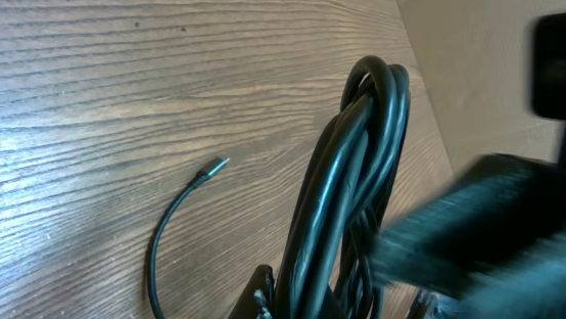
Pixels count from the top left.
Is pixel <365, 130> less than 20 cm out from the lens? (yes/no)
yes
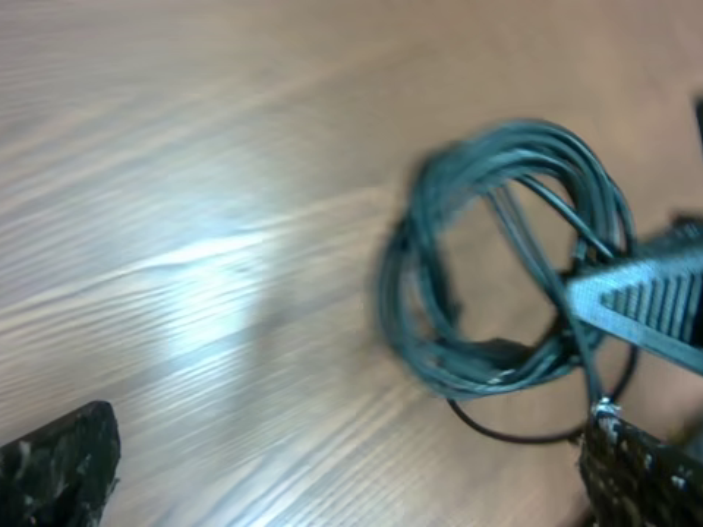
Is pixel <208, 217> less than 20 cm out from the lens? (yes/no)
no
